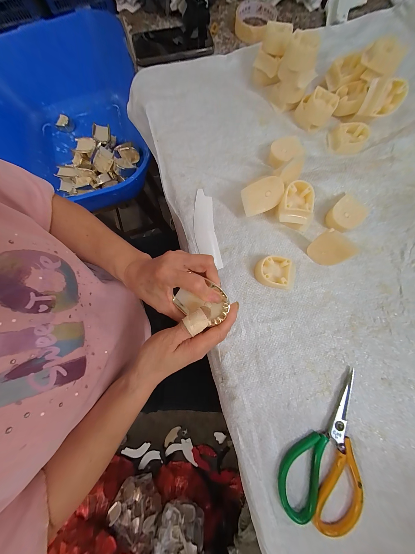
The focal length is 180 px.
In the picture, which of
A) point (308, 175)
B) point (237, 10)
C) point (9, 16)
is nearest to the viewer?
point (308, 175)

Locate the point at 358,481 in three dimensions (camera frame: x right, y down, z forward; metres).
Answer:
(0.193, 0.261, 0.232)

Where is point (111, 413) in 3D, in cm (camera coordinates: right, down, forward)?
(-10.8, 15.3, 20.3)

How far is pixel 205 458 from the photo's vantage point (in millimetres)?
852

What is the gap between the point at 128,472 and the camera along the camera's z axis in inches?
31.43

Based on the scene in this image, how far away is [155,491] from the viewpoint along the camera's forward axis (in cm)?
76.0

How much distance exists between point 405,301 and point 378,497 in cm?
26.5

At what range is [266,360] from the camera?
0.888ft

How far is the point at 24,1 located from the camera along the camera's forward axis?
1.01m

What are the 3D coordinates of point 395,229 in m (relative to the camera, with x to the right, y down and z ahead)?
(0.316, -0.080, 0.306)

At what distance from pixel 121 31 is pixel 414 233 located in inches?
34.13

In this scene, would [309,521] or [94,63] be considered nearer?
[309,521]

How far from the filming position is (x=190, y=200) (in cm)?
32.1

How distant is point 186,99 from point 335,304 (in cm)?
46.9

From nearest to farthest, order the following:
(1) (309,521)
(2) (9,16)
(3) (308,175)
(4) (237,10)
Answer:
1. (1) (309,521)
2. (3) (308,175)
3. (4) (237,10)
4. (2) (9,16)

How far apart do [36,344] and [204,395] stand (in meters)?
0.36

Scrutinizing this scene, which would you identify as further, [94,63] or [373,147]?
[94,63]

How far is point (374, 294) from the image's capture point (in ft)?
0.94

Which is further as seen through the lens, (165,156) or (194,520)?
(194,520)

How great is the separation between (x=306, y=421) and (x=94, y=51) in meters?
1.07

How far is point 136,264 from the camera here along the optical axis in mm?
236

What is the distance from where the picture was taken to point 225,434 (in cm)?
86.1

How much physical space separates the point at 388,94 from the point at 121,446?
1467 mm
